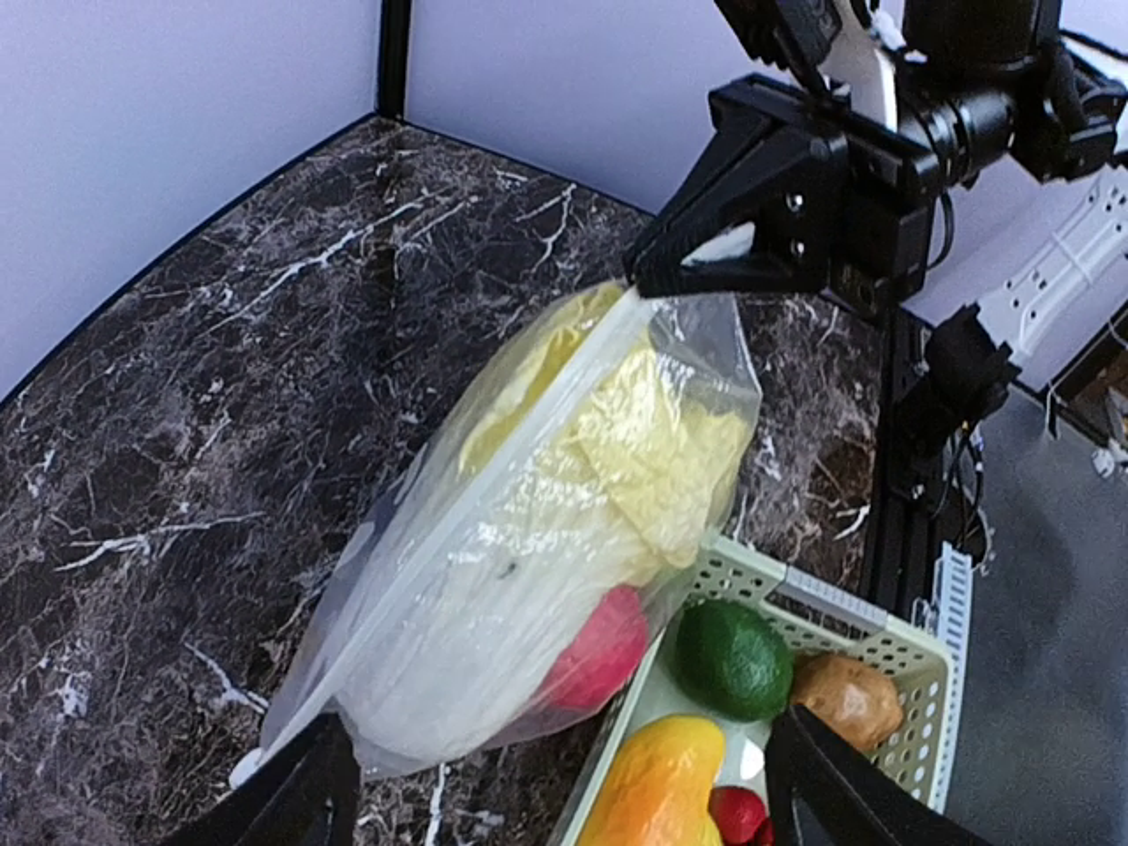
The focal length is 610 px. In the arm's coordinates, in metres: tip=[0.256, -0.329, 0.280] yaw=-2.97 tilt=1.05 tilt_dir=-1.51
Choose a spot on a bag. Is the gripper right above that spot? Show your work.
Bag: pixel (487, 617)
Where the gripper would land: (475, 785)
Gap right in the picture ~ -0.008 m
Gap up in the picture ~ 0.053 m
Picture right, in the arm's axes = (cos(yaw), sin(yaw)) = (cos(-2.97), sin(-2.97)) = (-0.985, -0.171)
Picture up, in the arm's axes = (-sin(yaw), cos(yaw)) = (0.171, -0.985)
Move = gap right * picture right + gap up * picture up = -0.008 * (-0.985, -0.171) + 0.053 * (0.171, -0.985) = (0.017, -0.051) m
New position = tip + move = (0.256, -0.329) + (0.017, -0.051) = (0.273, -0.380) m
Distance to move = sqrt(0.017**2 + (-0.051)**2) = 0.054 m
Lined up (within 0.02 m)? 0.054 >= 0.02, so no
